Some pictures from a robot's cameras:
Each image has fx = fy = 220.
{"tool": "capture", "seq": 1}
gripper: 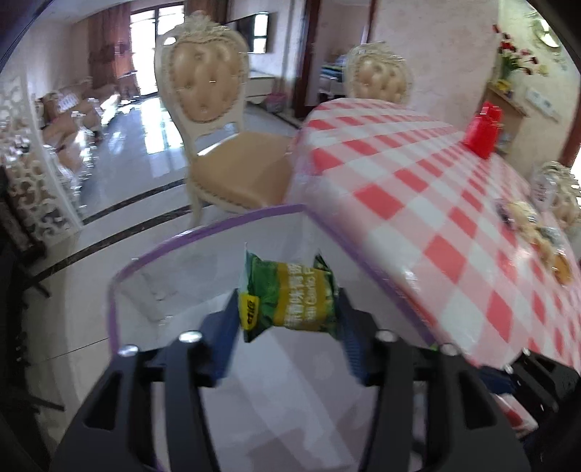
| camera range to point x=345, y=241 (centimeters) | 24.0 |
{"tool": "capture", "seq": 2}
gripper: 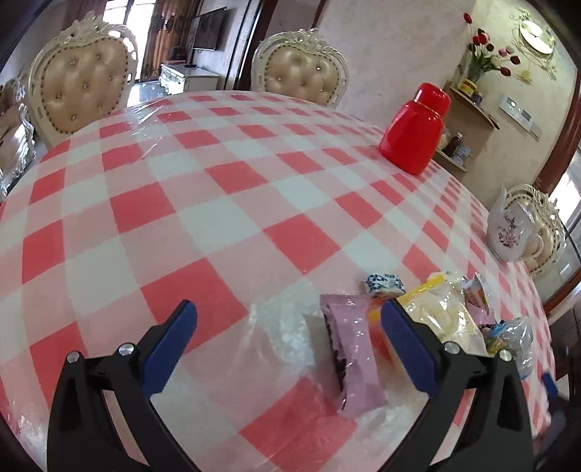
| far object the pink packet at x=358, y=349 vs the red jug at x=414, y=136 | red jug |
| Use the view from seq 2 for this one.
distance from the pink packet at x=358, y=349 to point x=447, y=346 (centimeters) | 6.9 |
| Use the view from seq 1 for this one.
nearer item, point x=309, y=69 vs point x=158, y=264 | point x=158, y=264 |
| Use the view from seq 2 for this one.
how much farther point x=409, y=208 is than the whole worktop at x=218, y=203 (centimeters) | 13.1 |
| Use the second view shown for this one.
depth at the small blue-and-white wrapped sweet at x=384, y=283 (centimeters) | 18.0 |
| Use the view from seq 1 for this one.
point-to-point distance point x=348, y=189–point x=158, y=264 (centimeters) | 24.7 |
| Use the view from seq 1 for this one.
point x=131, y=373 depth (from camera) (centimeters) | 5.2 |
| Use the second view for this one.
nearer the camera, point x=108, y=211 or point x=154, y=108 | point x=108, y=211 |
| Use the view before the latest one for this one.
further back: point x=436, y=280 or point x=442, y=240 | point x=442, y=240 |
